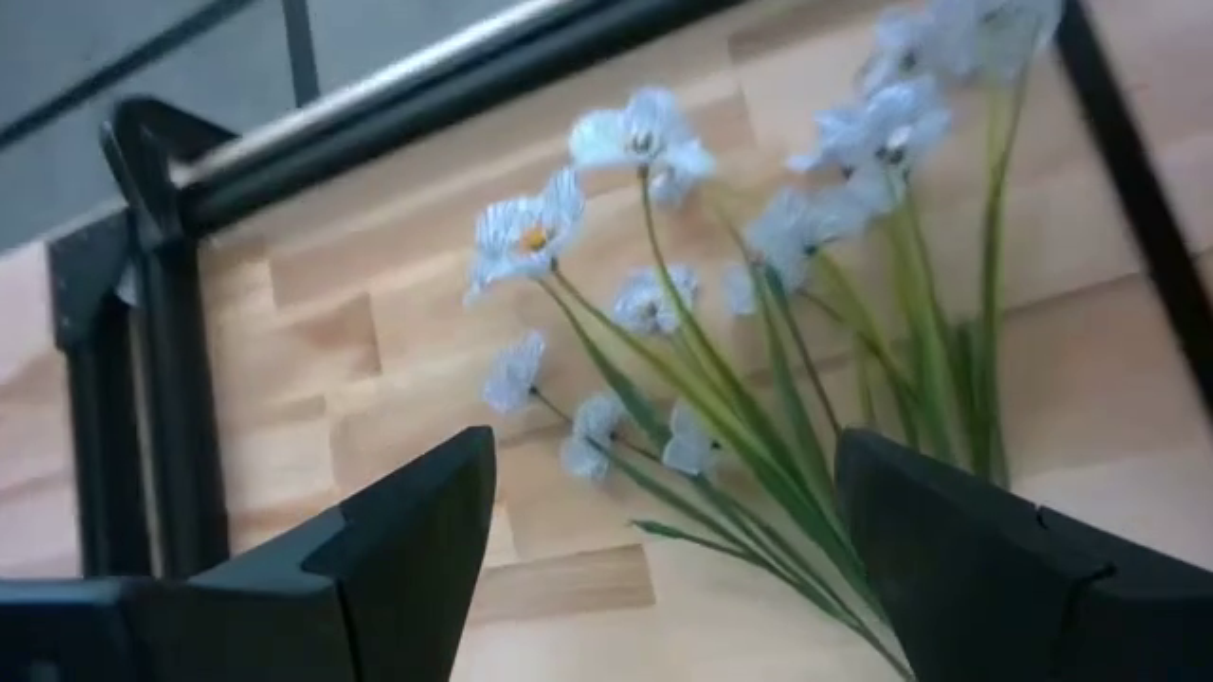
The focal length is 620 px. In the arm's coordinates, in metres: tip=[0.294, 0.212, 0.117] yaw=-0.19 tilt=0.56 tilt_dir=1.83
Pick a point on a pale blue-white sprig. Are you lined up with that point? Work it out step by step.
Pale blue-white sprig: pixel (781, 376)
Spot straight below the gripper: (724, 447)
Gap right in the picture ≈ 0.020 m
Gap up in the picture ≈ 0.024 m
Picture right, in the arm's axes = (cos(yaw), sin(yaw)) = (cos(-0.19), sin(-0.19)) = (0.982, -0.189)
Picture up, in the arm's axes = (-sin(yaw), cos(yaw)) = (0.189, 0.982)
Move = gap right * picture right + gap up * picture up = 0.020 * (0.982, -0.189) + 0.024 * (0.189, 0.982) = (0.024, 0.020) m
Target = tip + move = (0.294, 0.212) + (0.024, 0.020) = (0.318, 0.232) m
Distance to move = sqrt(0.024^2 + 0.020^2) = 0.031 m
Lined up (within 0.02 m)? 0.031 >= 0.02, so no
